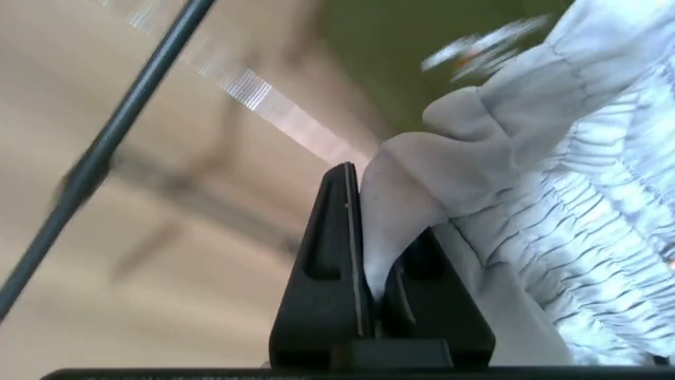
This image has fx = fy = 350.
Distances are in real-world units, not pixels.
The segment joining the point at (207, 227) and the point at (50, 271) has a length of 0.279 metres.
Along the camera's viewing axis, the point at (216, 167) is 0.659 metres out.
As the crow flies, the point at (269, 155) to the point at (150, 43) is 0.277 metres.
